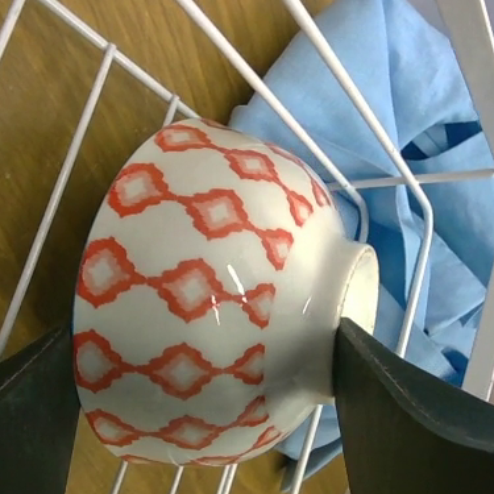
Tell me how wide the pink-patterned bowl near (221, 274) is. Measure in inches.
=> 2.6
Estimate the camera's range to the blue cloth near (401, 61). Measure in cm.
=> 22.9
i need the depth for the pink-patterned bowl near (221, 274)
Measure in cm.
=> 12.2
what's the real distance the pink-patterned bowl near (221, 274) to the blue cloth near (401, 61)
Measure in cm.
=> 16.1
